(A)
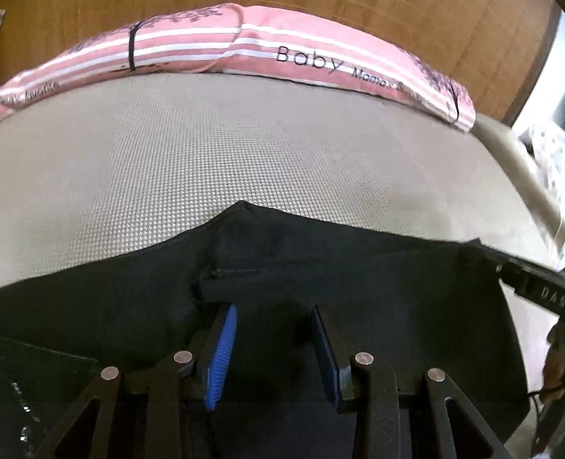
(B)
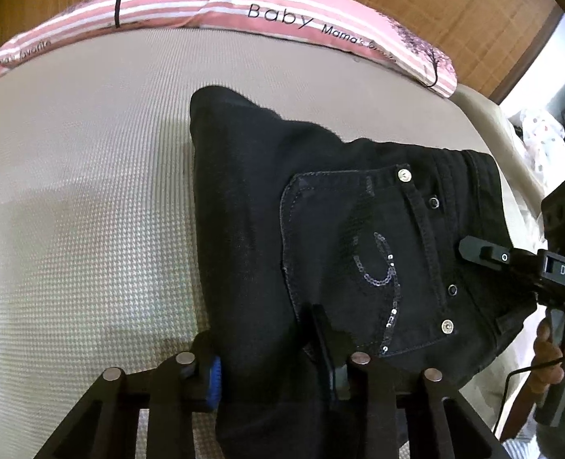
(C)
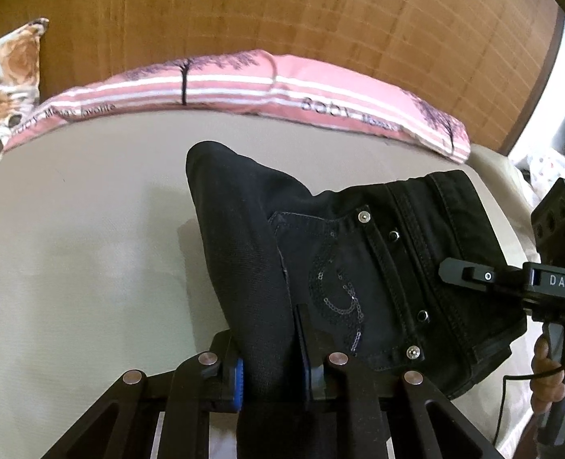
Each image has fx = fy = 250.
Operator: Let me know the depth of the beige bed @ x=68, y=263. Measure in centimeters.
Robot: 17.9
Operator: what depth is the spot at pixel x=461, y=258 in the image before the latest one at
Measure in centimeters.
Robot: 15.8
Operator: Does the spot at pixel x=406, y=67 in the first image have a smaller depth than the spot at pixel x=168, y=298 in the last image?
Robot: No.
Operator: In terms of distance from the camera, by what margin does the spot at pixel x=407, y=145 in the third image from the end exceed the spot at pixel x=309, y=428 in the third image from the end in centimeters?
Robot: 19.9
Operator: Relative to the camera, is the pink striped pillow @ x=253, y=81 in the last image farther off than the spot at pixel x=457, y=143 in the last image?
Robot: No.
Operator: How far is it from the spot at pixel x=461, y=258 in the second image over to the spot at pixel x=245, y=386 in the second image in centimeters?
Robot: 17.7
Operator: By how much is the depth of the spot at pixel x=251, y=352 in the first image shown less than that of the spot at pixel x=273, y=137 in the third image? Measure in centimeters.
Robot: 24.8
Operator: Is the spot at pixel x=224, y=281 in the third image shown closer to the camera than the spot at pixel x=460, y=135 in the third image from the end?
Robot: Yes.
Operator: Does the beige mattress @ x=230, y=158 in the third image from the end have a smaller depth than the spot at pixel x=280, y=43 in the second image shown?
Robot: Yes.
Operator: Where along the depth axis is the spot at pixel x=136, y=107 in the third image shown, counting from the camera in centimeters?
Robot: 32.8
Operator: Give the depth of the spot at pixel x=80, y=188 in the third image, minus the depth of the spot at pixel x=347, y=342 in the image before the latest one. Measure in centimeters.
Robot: 14.5
